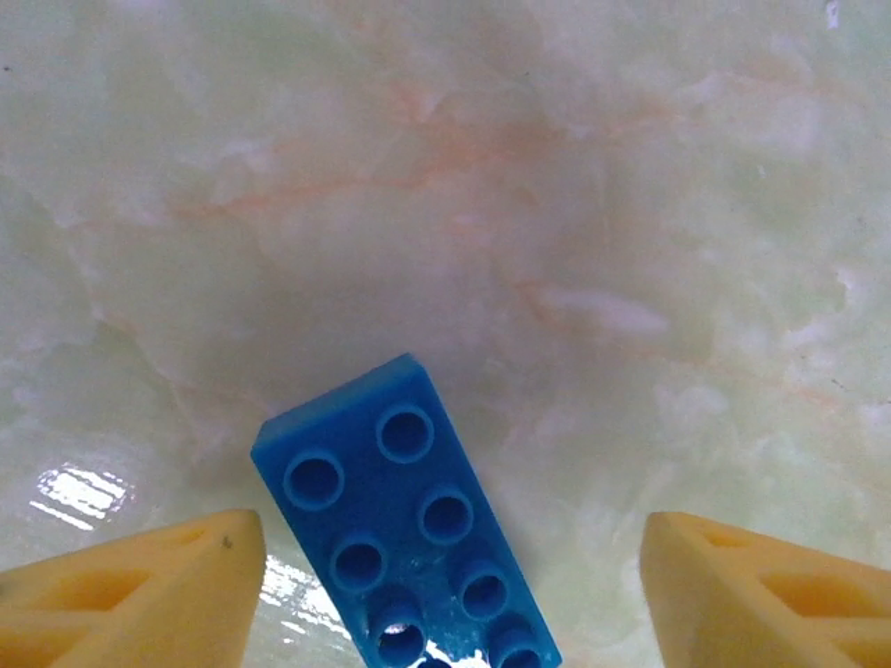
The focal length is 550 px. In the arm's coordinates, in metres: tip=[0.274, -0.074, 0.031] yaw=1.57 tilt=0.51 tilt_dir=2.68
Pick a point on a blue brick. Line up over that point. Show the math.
Blue brick: at (376, 472)
Going straight down, the gripper lands at: (451, 504)
Offset right in the picture ≈ -0.013 m
Offset up in the picture ≈ 0.007 m
Picture right, in the arm's axes = (cos(yaw), sin(yaw)) = (cos(1.57), sin(1.57)) = (0.001, 1.000)
Picture up, in the arm's axes = (-sin(yaw), cos(yaw)) = (-1.000, 0.001)
Move = offset right · picture right + offset up · picture up = -0.013 · (0.001, 1.000) + 0.007 · (-1.000, 0.001) = (-0.007, -0.013) m
Target = tip + move = (0.274, -0.074) + (-0.007, -0.013) = (0.267, -0.087) m
Distance to move = √((-0.007)² + (-0.013)²) = 0.015 m
Lined up to begin with (within 0.02 m)? 0.015 < 0.02, so yes
